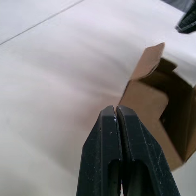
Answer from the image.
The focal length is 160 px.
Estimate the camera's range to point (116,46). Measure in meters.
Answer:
0.295 meters
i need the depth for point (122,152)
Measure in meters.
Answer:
0.062 meters
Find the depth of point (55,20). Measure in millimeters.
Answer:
298 millimeters
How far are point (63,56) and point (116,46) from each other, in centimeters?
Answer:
10.5 centimeters
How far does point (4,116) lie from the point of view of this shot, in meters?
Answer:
0.163 meters
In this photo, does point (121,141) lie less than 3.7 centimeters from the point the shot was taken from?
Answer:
No
